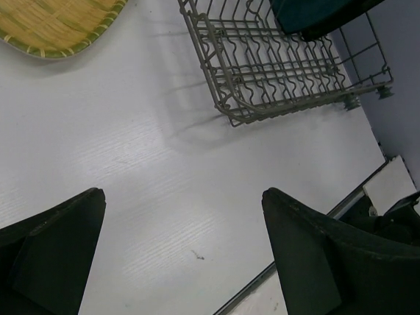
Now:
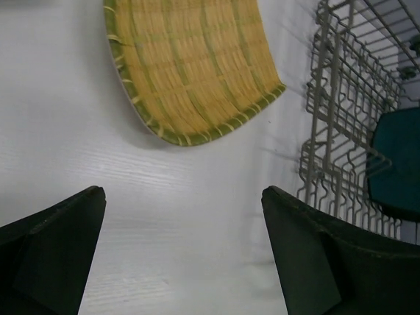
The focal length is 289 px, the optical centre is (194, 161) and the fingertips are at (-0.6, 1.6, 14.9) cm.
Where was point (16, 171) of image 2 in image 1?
out of view
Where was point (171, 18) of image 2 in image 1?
out of view
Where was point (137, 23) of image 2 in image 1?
out of view
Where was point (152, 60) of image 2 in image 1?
[11, 6]
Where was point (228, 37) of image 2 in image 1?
out of view
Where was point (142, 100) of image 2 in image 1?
[15, 37]
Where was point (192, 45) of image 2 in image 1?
out of view
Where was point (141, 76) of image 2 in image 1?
[7, 21]
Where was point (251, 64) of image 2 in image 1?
out of view
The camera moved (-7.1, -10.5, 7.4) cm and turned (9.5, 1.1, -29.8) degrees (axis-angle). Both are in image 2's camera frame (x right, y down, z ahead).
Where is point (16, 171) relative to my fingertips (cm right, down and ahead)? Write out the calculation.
Same point in image 1: out of view, so can't triangulate
Depth: about 20.8 cm
Right of the camera: about -13.0 cm
Down from the camera: about 0.7 cm
Offset = (right, down, depth) - fingertips = (-13.0, 0.7, 20.8) - (-0.6, 1.6, 14.9) = (-12.4, -0.9, 5.9) cm
Would closing now pinch that exact spot? no
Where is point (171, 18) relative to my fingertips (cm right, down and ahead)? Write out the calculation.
Same point in image 1: out of view, so can't triangulate
Depth: about 28.2 cm
Right of the camera: about -2.4 cm
Down from the camera: about -14.1 cm
Offset = (right, down, depth) - fingertips = (-2.4, -14.1, 28.2) - (-0.6, 1.6, 14.9) = (-1.8, -15.7, 13.3) cm
Would closing now pinch that exact spot? no
